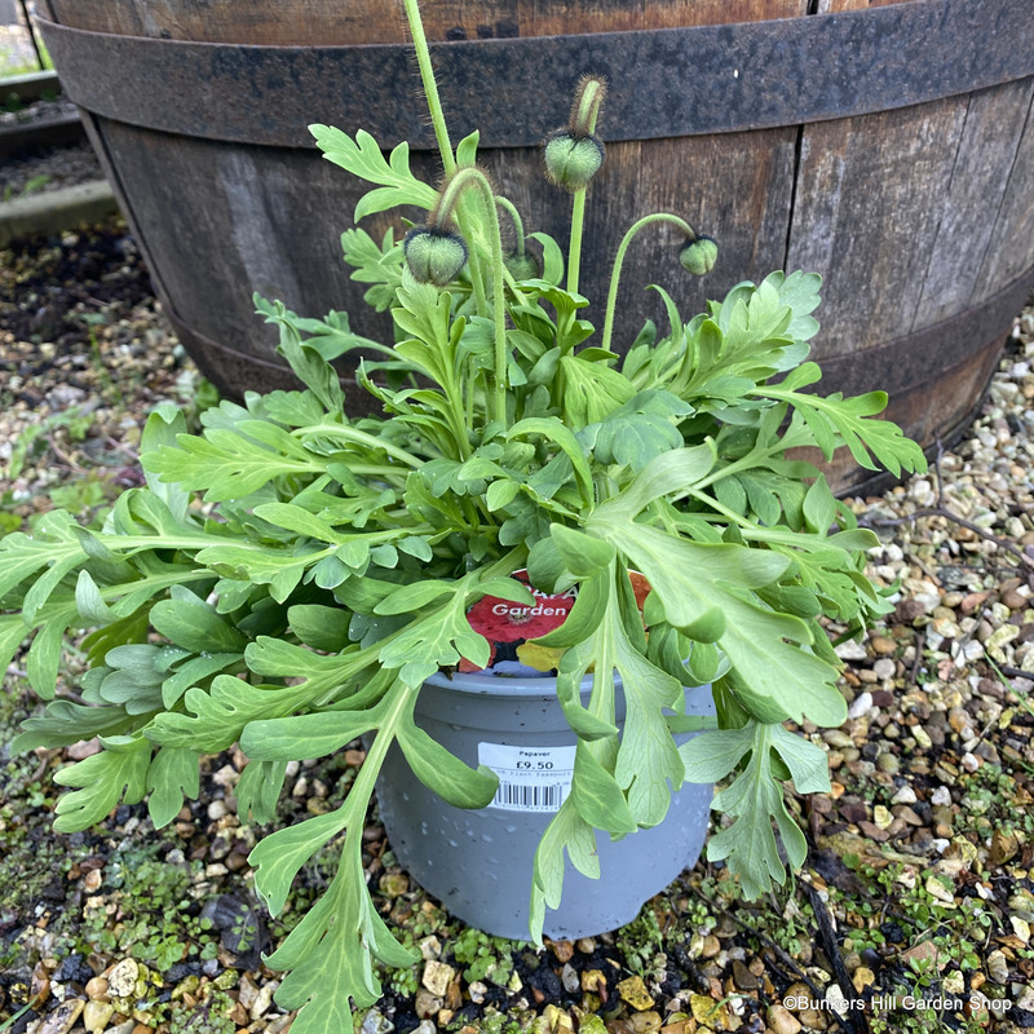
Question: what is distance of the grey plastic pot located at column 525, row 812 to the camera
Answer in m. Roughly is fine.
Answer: 0.73 meters

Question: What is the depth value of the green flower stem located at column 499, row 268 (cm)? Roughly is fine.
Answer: 65 centimeters

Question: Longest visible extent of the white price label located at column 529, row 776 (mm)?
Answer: 51 millimeters

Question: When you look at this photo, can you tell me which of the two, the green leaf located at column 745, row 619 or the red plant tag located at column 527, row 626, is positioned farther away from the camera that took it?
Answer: the red plant tag

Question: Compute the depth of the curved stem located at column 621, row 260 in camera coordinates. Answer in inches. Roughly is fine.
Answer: 29 inches

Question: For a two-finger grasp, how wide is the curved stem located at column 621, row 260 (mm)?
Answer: 5 millimeters

